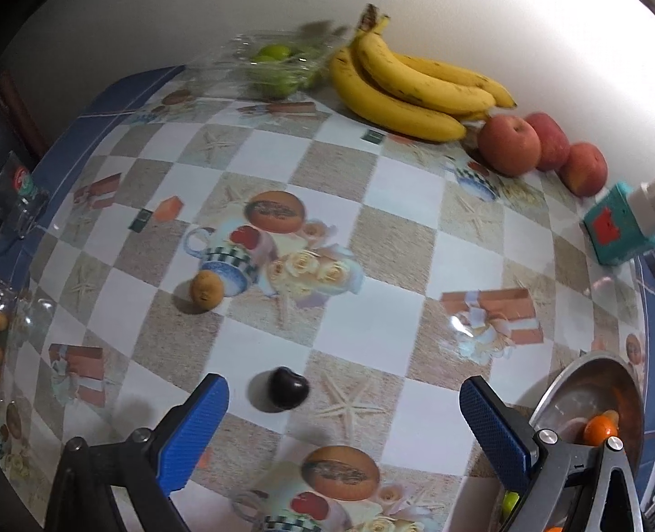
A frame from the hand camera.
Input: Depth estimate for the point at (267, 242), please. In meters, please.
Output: Its depth is about 0.209 m.
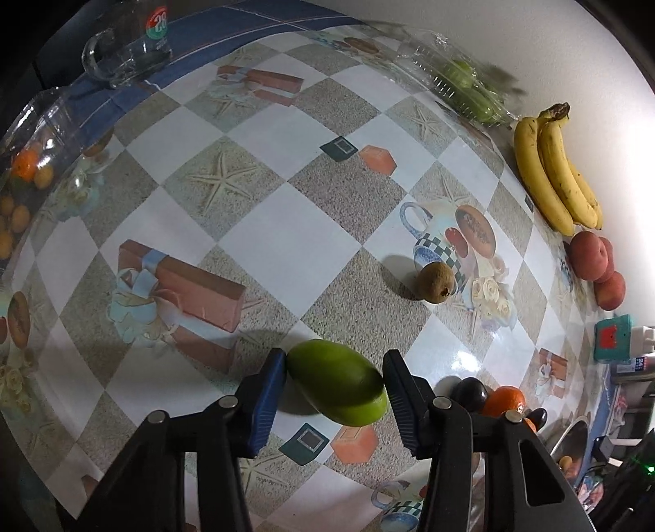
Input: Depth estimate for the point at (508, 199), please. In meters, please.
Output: Its depth is about 0.210 m.
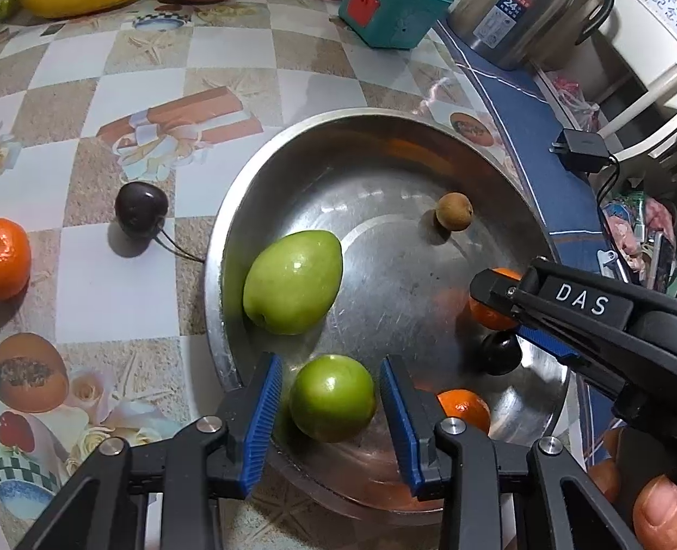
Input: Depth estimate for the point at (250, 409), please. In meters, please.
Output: Its depth is about 0.084 m.
